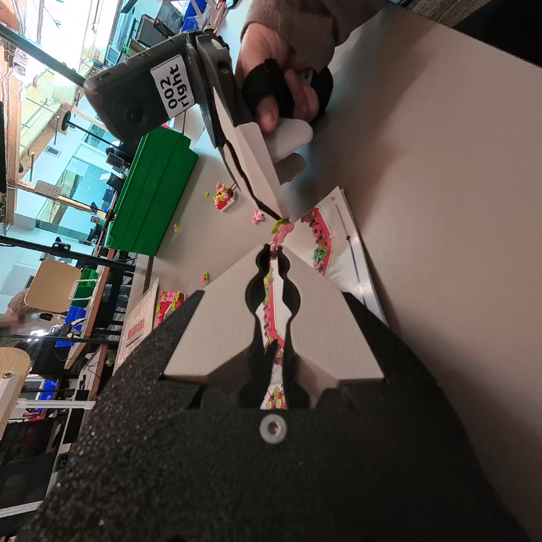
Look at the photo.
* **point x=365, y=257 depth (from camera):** 0.144 m
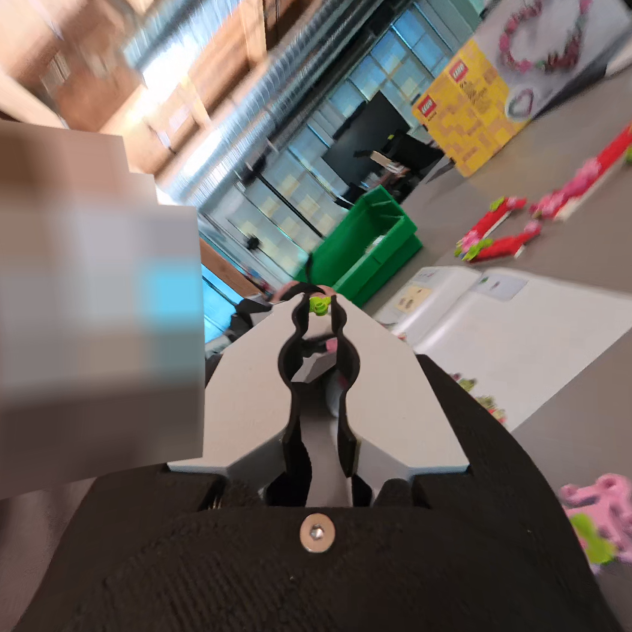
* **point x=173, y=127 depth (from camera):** 4.422 m
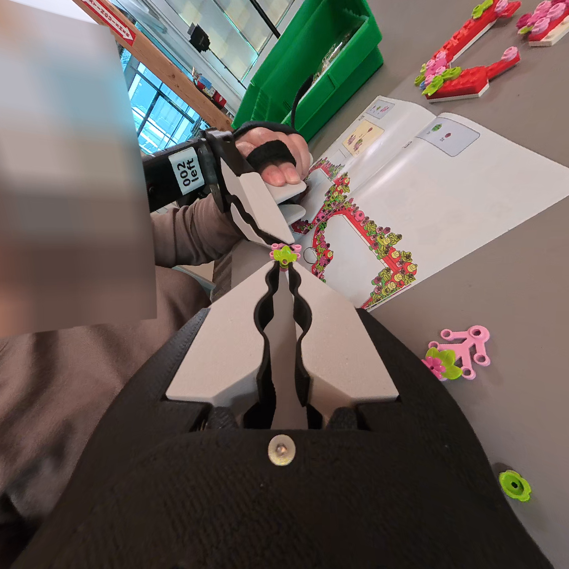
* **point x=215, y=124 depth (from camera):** 2.610 m
